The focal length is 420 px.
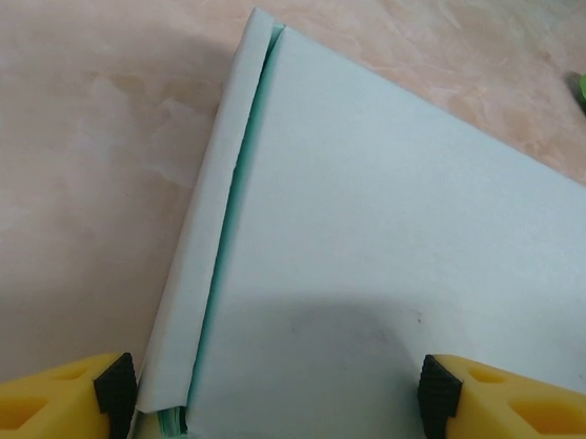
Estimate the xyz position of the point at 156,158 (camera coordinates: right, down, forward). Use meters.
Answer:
(-0.042, -0.019, 0.127)

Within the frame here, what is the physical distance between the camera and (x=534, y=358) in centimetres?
11.2

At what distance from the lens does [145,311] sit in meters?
0.110

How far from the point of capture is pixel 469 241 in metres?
0.114

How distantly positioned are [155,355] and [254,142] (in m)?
0.050

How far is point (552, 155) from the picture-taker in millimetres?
238

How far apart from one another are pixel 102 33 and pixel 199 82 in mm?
34

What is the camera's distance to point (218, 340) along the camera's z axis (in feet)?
0.251

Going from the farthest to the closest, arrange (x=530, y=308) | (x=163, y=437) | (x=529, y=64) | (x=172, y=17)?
(x=529, y=64), (x=172, y=17), (x=530, y=308), (x=163, y=437)

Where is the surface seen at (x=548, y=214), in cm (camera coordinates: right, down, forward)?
(8.1, -0.1, 13.4)

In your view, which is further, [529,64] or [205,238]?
[529,64]

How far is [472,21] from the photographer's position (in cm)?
24.8

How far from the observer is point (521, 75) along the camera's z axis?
0.830ft

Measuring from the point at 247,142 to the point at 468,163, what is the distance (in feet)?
0.227

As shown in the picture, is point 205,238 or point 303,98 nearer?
point 205,238

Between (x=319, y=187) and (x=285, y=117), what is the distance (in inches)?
0.77

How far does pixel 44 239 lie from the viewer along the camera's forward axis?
0.104 metres
